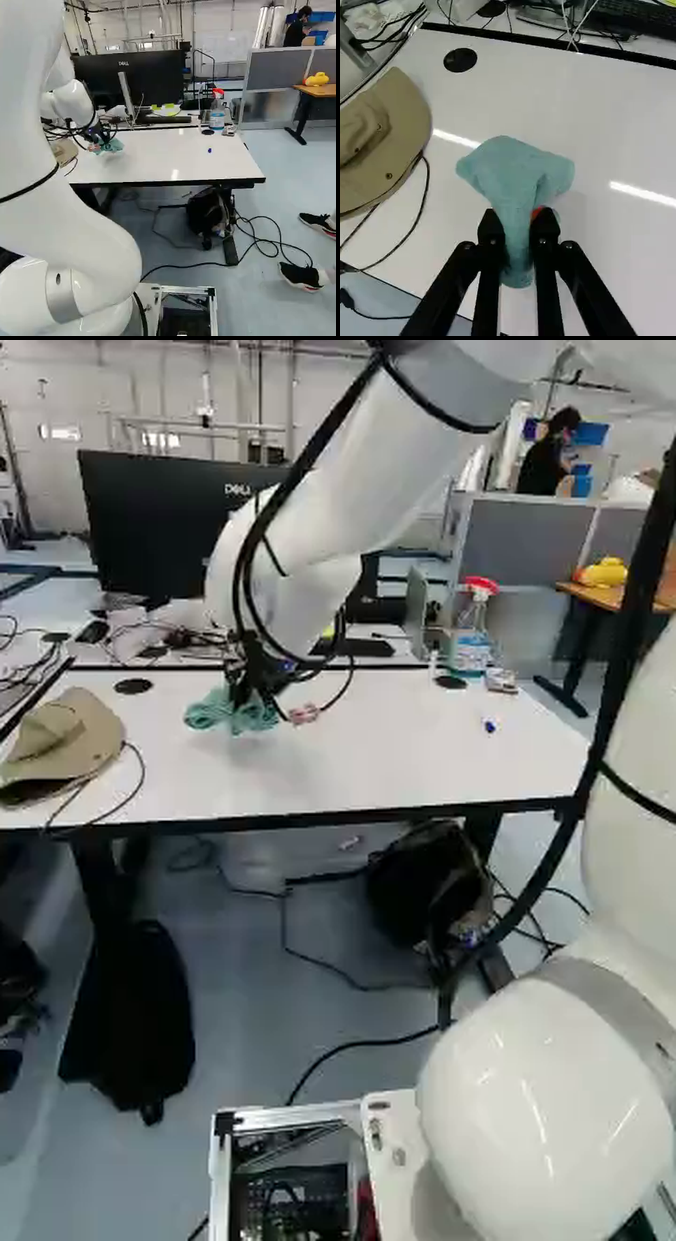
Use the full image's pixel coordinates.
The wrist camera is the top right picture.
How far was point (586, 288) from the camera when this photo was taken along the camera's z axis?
0.090 metres

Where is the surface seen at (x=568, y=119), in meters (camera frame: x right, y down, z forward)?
(0.129, -0.103, 0.354)

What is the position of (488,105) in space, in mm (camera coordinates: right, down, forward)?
(-44, -141, 388)

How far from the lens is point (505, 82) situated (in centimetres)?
40.9

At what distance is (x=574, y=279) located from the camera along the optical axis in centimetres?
10.3

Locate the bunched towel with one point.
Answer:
(513,168)

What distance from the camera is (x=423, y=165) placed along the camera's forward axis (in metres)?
0.345

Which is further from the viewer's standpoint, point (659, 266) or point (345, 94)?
point (345, 94)

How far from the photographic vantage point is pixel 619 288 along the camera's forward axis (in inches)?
9.16

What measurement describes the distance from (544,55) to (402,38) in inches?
16.32

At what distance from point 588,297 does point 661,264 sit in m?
0.259

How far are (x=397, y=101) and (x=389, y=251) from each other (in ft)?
0.968

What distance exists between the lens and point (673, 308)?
215 mm

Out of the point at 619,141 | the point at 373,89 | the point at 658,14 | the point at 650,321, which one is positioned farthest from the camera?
the point at 658,14

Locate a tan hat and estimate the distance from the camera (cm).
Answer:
[371, 147], 33.7 cm

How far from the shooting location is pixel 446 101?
1.323 feet

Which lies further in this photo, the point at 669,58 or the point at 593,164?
the point at 669,58

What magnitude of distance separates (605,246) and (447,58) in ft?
1.831

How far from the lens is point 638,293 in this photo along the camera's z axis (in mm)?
228
